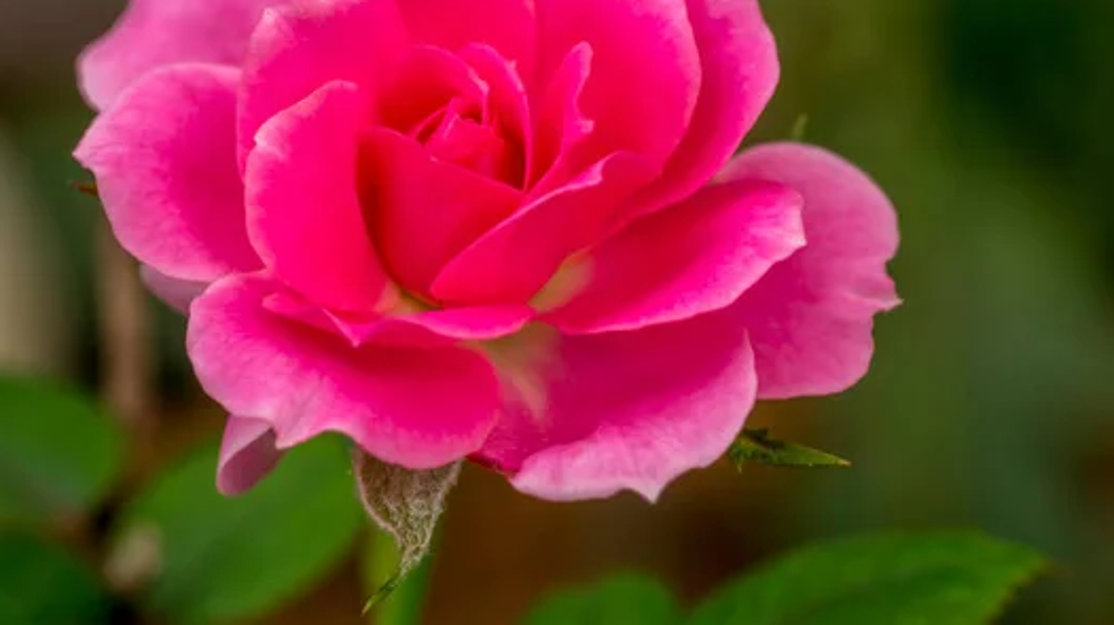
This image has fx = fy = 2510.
(1) Between the small green leaflet at [778, 452] and the brown twig, what's closest to the camera?
Solution: the small green leaflet
(2) What distance is there between the spot at pixel [522, 354] and the brown twig at [111, 257]?
Solution: roughly 10.0 cm
(3) please estimate depth for the outer petal at [337, 380]
Solution: roughly 17.6 cm
(4) Need depth of the pink rose from the camera.
Solution: roughly 18.4 cm
(5) Where along the depth axis is the spot at pixel [172, 263], counting from the camera?
Solution: roughly 18.1 cm
(6) How far from the small green leaflet at [778, 452] is the outer petal at [337, 380]?
Solution: roughly 3.2 cm
